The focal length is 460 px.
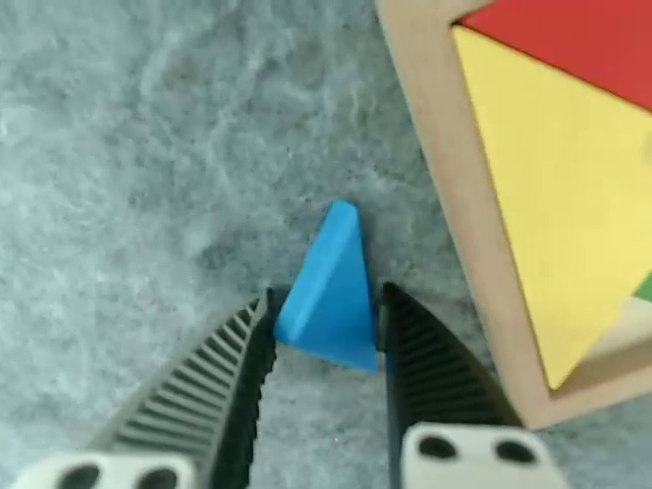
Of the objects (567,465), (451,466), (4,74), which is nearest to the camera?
(451,466)

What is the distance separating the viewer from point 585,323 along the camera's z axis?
4.35 inches

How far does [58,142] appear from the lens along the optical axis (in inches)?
3.94

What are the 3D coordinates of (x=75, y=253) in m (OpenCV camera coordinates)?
(-0.061, 0.002, 0.113)

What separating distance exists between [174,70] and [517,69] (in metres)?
0.07

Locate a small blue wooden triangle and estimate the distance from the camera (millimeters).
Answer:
(332, 276), 104 millimeters

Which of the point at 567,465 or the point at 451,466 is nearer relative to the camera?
the point at 451,466

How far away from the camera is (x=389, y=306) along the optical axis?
11.3 cm

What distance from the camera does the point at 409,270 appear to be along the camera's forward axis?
0.11 meters

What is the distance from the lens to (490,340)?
0.12 metres

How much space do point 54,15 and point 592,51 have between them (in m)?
0.10

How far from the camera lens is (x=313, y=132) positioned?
0.10 meters

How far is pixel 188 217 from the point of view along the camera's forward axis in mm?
108

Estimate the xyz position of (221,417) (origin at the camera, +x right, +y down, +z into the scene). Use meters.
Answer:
(-0.019, 0.031, 0.084)

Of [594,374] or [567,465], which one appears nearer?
[594,374]

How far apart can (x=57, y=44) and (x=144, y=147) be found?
0.081ft

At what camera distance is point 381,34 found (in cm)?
9.1
